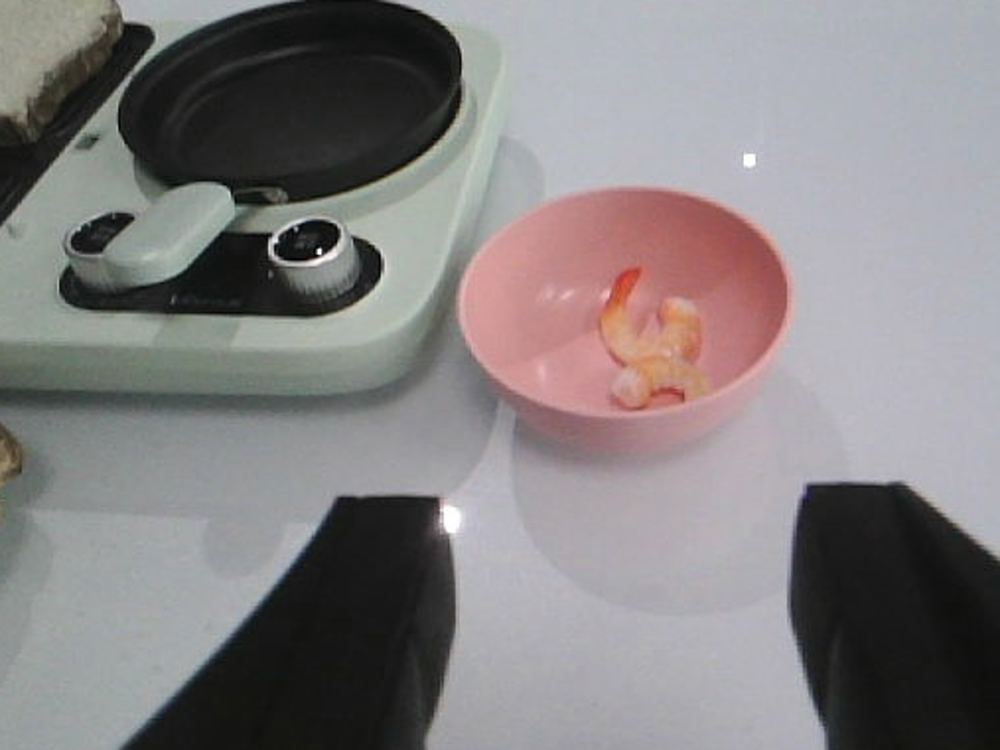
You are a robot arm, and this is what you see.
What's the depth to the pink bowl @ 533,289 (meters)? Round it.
0.42 m
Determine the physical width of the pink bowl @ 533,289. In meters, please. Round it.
0.13 m
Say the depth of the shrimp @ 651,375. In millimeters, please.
402 mm
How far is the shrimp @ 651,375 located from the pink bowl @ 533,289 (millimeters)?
65 mm
